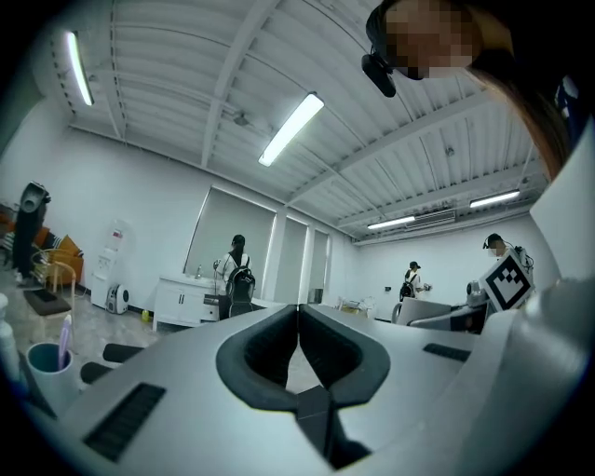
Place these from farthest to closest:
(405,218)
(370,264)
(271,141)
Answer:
(370,264) > (405,218) > (271,141)

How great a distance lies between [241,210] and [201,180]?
1.301 meters

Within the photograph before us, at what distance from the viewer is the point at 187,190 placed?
2759 mm

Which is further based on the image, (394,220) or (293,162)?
(394,220)

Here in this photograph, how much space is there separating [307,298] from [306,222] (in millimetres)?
2526

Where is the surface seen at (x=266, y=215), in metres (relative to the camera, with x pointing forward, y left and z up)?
(4.026, 0.898, 0.655)

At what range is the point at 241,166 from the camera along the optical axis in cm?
299.9

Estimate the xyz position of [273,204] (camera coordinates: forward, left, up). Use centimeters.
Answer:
(412.2, 72.8, 100.9)

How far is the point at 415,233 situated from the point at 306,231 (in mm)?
3785

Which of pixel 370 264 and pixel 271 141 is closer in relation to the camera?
pixel 271 141

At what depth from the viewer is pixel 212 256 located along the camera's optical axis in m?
3.021

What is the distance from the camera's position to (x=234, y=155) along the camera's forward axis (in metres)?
2.658

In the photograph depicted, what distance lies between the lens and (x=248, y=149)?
8.243 feet

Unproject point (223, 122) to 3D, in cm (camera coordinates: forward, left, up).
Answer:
(188.8, 131.3, 203.2)

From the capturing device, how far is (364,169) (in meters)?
2.635

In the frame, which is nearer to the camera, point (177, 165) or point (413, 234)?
point (177, 165)

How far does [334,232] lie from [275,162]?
3.525 meters

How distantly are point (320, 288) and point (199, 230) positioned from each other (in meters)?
4.085

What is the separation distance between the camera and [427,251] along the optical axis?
3741 millimetres

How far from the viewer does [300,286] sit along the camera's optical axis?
14.104 ft

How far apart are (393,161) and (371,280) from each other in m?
4.453

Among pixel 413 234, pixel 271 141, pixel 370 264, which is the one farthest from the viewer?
pixel 370 264

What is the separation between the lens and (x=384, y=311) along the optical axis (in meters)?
4.422
